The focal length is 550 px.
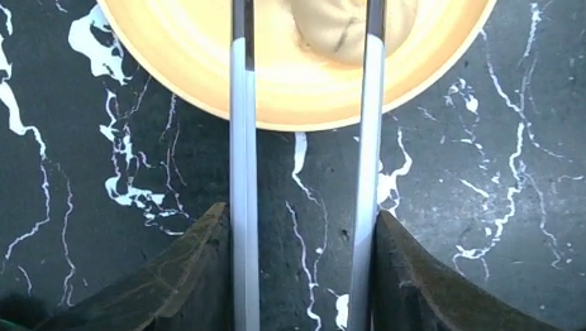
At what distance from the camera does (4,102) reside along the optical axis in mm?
286

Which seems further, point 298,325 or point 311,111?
point 298,325

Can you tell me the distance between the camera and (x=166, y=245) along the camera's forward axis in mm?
297

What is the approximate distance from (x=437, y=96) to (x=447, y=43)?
34 millimetres

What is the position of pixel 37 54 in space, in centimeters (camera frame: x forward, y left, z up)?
(28.2, 13.1, 5.7)

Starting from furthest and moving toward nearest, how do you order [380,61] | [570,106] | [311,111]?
[570,106]
[311,111]
[380,61]

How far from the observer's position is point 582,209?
290mm

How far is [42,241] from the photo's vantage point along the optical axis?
0.30 meters

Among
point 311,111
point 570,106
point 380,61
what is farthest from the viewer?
point 570,106

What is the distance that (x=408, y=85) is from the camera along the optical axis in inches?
10.09

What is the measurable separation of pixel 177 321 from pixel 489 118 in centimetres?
24.3

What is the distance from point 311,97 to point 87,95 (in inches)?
4.59

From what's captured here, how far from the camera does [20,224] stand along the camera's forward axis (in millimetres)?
296

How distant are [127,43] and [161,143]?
58mm

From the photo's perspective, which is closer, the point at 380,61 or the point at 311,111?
the point at 380,61

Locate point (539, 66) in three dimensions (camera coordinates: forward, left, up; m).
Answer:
(0.279, -0.129, 0.052)

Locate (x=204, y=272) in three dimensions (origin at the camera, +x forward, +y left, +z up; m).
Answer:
(0.099, 0.016, -0.019)

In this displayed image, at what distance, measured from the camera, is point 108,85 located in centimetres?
28.4

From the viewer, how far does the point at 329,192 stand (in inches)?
11.45

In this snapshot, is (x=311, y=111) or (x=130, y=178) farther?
(x=130, y=178)

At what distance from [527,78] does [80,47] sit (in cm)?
23.1

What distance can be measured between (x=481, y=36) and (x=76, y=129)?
21.5cm

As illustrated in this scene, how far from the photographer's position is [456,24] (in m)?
0.26
